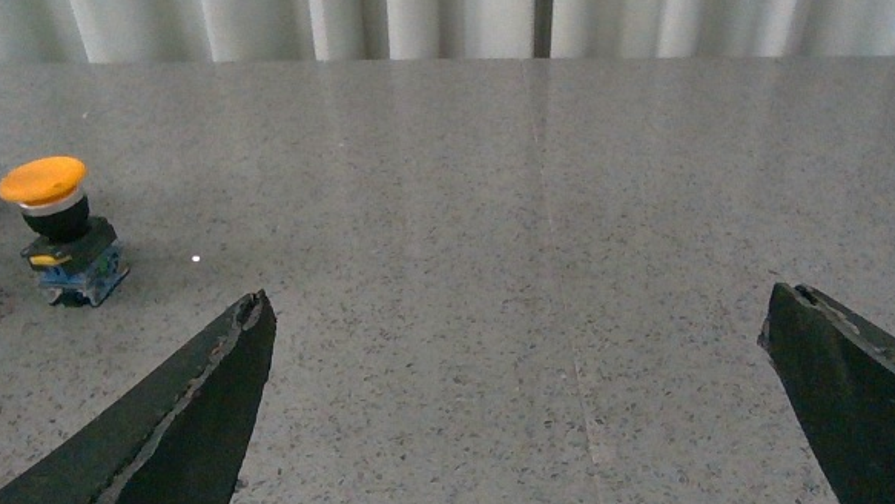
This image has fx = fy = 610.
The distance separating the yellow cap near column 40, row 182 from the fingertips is 11.4 inches.
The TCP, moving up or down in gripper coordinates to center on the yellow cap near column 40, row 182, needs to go 3.4 inches down.
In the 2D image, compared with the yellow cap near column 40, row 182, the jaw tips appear lower.
